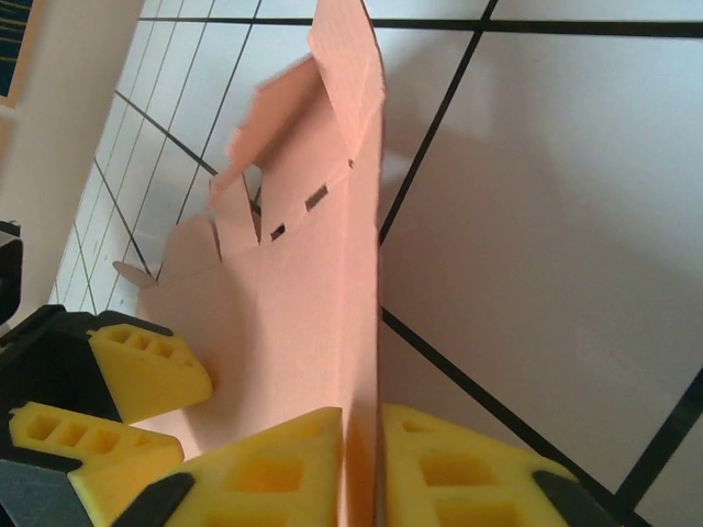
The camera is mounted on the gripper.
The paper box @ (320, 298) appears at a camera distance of 17.2 cm.
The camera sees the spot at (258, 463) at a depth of 7.1 cm.
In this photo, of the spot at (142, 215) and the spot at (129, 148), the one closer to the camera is the spot at (142, 215).
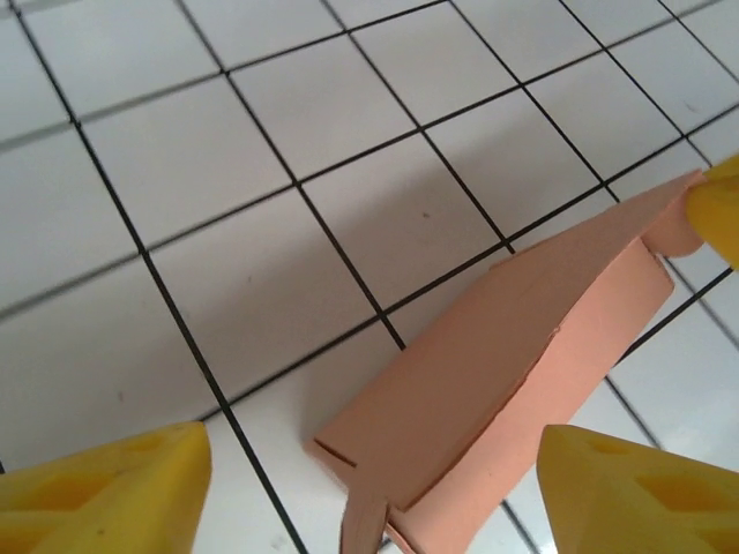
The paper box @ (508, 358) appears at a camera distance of 14.1 cm.
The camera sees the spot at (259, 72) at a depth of 31.8 cm.
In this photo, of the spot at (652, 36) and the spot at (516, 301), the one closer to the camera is the spot at (516, 301).
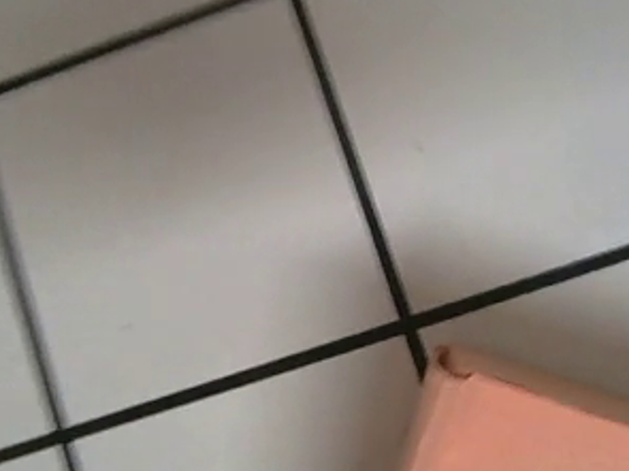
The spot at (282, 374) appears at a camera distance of 22.7 cm.
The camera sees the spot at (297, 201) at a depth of 23.0 cm.
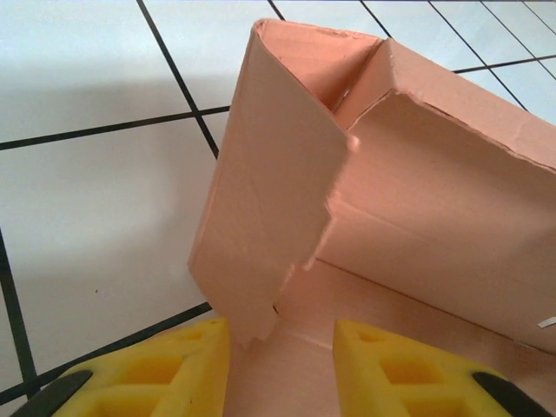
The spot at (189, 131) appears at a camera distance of 18.4 cm.
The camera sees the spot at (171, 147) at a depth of 17.6 cm.
